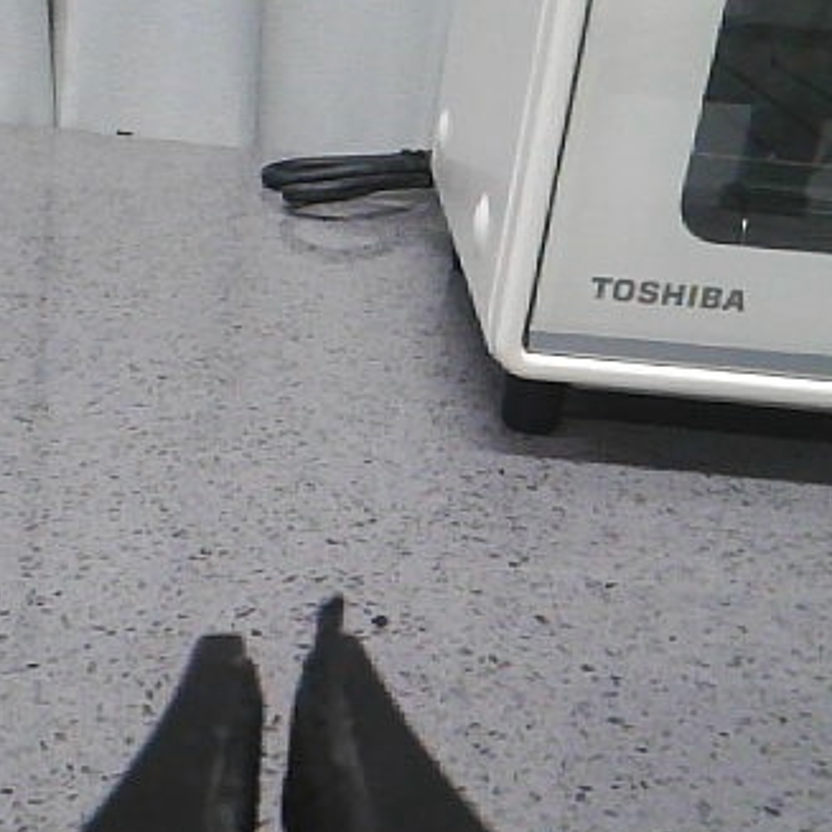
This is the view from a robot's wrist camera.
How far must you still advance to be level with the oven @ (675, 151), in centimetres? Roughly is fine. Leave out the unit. 21
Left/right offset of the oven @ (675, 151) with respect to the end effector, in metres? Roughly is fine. 0.10 right
